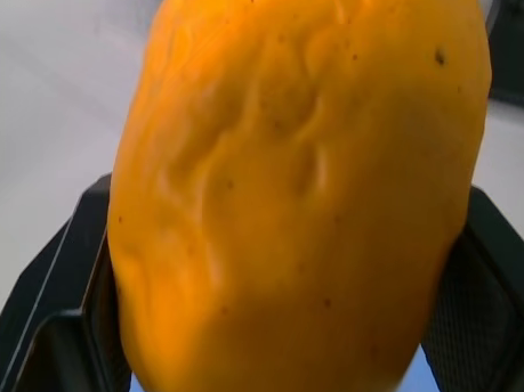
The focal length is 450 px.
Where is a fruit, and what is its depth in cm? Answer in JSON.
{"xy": [300, 152], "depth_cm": 5.4}
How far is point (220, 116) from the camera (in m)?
0.054
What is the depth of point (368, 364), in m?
0.057
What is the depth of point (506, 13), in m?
0.316
